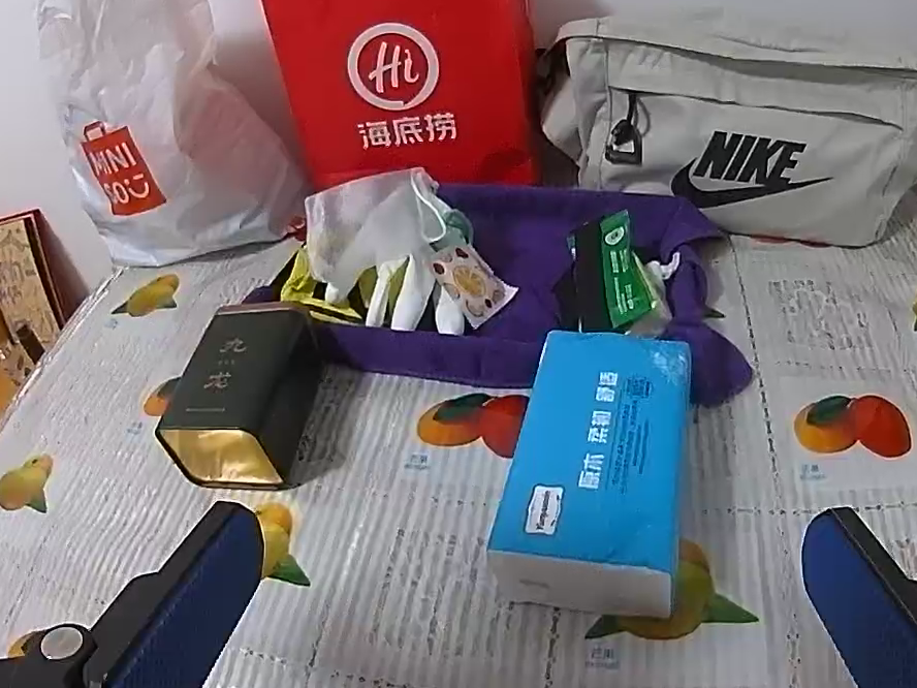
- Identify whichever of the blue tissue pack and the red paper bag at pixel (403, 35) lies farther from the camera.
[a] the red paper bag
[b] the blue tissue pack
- [a]
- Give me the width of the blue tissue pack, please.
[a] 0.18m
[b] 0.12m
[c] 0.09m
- [c]
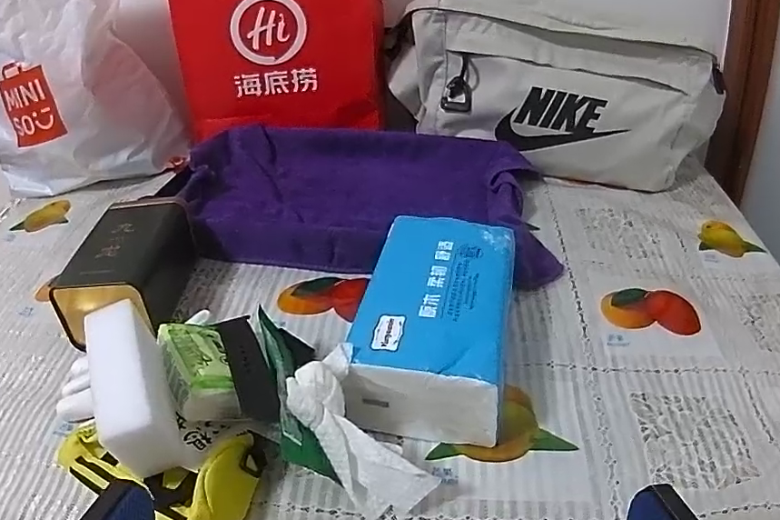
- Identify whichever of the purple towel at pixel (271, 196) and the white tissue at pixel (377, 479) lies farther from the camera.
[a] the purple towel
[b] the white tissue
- [a]
